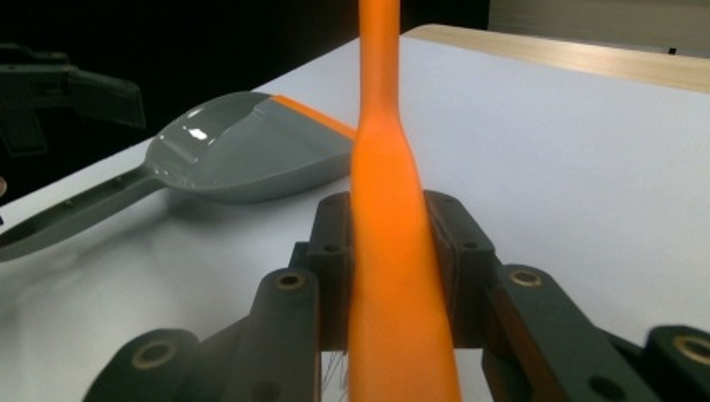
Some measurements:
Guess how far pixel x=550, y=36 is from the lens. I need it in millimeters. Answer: 1323
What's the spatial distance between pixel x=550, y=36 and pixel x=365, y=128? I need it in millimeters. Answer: 1528
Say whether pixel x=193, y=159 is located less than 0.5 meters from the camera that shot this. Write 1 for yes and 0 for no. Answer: 1
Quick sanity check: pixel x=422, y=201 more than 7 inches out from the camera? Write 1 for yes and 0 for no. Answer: 0
